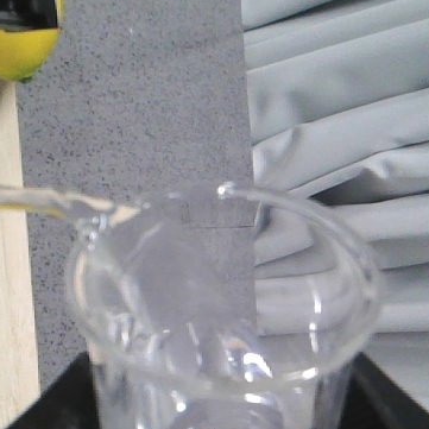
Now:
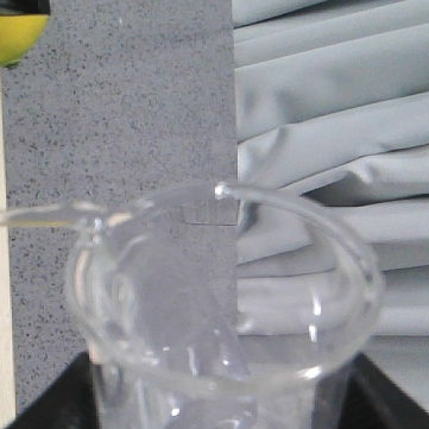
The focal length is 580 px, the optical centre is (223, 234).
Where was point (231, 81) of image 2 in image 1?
[243, 84]
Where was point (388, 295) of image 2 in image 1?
[407, 291]
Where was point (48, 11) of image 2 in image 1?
[56, 25]
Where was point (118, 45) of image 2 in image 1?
[129, 55]
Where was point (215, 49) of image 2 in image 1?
[226, 53]
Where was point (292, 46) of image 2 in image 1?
[302, 47]
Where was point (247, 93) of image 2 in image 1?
[260, 95]
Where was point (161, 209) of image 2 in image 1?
moved
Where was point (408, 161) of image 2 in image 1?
[423, 155]
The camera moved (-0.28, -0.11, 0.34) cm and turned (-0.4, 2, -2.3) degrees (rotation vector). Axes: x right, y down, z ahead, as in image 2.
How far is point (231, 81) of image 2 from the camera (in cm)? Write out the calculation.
Match in image 1: (243, 84)
Lens distortion: small
With the camera's turn undone = (243, 84) rotated by (0.4, -2, 2.3) degrees = (229, 80)
Shift in x = 229 − 231 = -2 px, too small to triangulate
Depth by eye ≈ 61.0 cm
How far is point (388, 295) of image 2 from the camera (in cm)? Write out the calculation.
Match in image 1: (407, 291)
Lens distortion: small
With the camera's turn undone = (407, 291) rotated by (0.4, -2, 2.3) degrees = (383, 293)
Shift in x = 383 − 388 = -5 px, too small to triangulate
Depth by eye ≈ 55.7 cm
